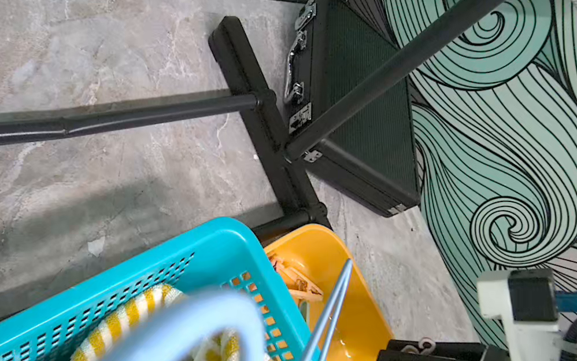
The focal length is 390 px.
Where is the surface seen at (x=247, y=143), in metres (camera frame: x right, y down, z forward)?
(-0.060, -0.044, 0.528)

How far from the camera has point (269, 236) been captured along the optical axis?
0.440 m

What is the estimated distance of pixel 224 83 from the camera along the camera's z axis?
1.783 ft

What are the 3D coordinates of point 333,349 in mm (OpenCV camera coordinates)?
(52, 194, 474)

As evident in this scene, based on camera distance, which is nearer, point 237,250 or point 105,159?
point 237,250

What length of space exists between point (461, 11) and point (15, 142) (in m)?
0.398

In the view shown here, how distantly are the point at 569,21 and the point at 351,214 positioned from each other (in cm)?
37.2

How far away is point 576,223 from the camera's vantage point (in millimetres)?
667

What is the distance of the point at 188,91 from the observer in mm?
494

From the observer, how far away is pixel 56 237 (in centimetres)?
31.8

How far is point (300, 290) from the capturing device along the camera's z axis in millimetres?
466

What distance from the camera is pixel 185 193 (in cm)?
43.2

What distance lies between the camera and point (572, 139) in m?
0.659

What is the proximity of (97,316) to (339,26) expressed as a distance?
546 mm

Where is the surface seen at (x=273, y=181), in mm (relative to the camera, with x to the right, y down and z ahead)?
(-25, 4, 522)

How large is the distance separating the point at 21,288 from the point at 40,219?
0.061 meters

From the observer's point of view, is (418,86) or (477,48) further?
(418,86)

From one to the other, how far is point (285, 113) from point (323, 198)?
0.423 ft

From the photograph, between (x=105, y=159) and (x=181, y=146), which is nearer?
(x=105, y=159)

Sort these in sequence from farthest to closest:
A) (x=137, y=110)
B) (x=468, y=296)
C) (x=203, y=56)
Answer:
(x=468, y=296) → (x=203, y=56) → (x=137, y=110)

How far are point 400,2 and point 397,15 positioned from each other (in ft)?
0.063

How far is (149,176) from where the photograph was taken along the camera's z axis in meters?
0.408

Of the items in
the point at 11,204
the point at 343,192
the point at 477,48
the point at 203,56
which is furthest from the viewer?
the point at 477,48
